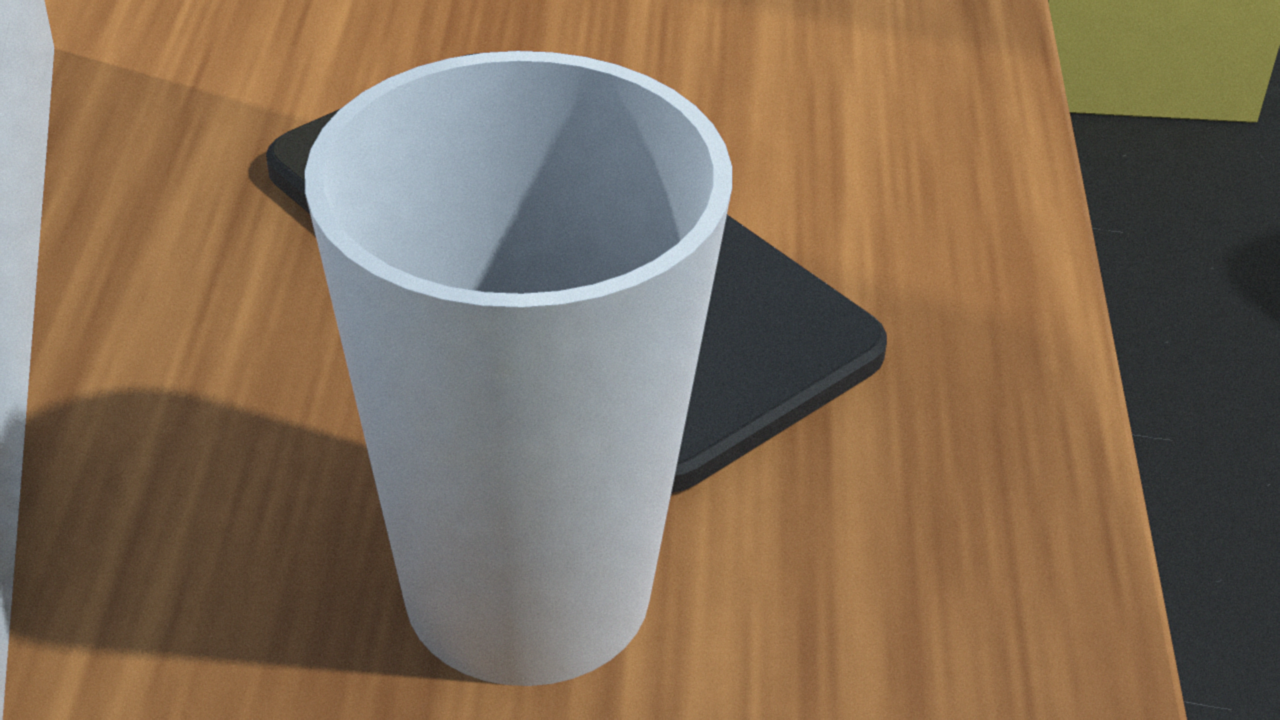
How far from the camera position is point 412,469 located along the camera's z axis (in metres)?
0.324

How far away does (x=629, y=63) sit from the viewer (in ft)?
1.706

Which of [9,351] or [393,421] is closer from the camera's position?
[393,421]

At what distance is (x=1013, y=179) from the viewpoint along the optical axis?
48.6cm

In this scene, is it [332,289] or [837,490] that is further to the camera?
[837,490]

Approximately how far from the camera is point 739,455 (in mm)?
407

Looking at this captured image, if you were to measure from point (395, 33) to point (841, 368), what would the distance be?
7.07 inches

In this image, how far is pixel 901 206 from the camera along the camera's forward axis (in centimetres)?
47.6

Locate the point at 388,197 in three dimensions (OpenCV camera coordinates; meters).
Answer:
(-0.044, -0.028, 0.337)

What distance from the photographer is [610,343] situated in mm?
298

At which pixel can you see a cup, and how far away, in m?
(530, 386), 0.300 m

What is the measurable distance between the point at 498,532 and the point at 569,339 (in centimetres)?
4.9

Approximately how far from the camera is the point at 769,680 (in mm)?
365

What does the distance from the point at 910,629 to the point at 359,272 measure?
0.464ft

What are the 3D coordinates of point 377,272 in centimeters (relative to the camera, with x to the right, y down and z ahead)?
(-4.0, -1.3, 29.2)

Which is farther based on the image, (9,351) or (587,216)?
(9,351)

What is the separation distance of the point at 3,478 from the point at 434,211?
10.6cm

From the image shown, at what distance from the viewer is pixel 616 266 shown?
0.354 m
